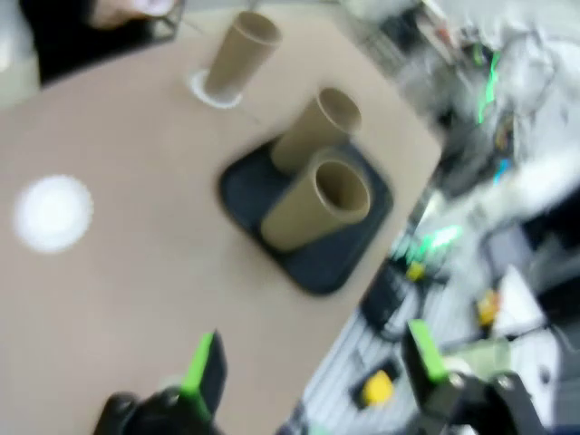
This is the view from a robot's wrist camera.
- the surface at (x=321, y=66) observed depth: 77 centimetres
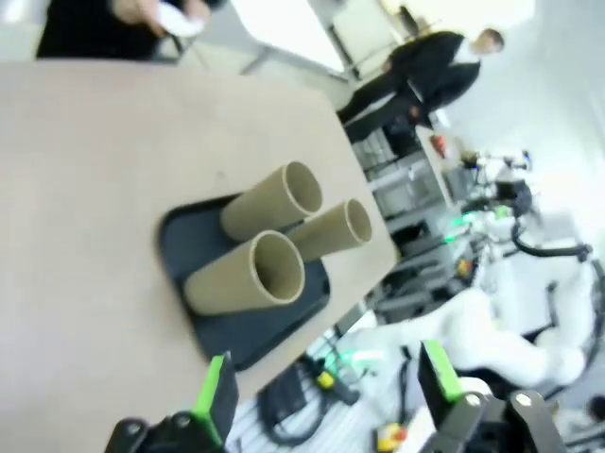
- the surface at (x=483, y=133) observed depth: 414 centimetres
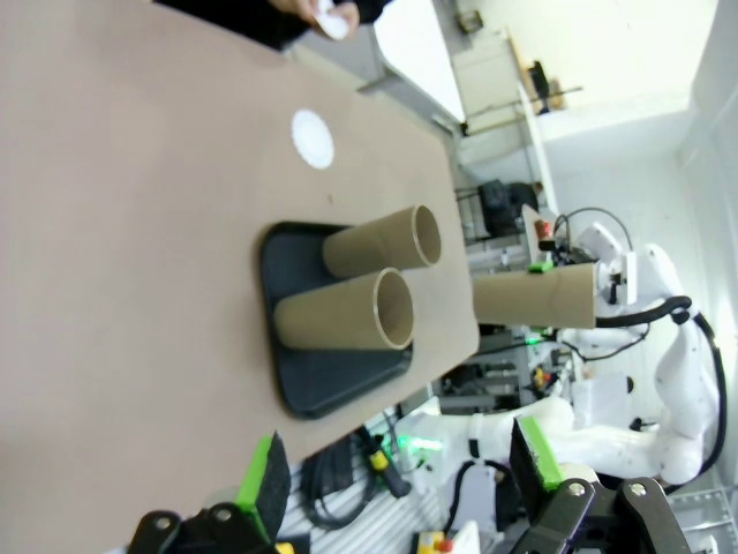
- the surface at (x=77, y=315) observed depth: 31 centimetres
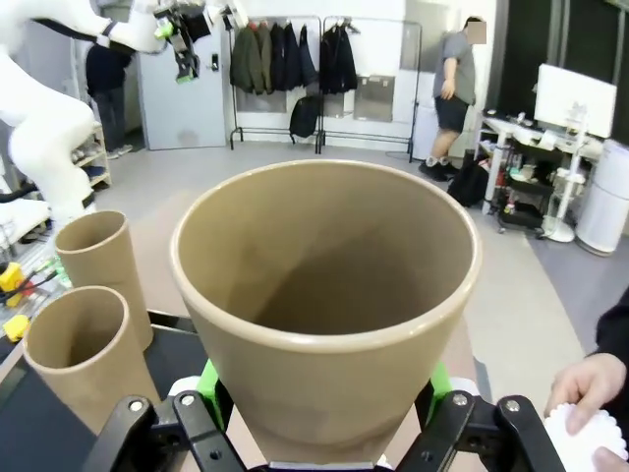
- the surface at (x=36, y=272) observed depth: 64 centimetres
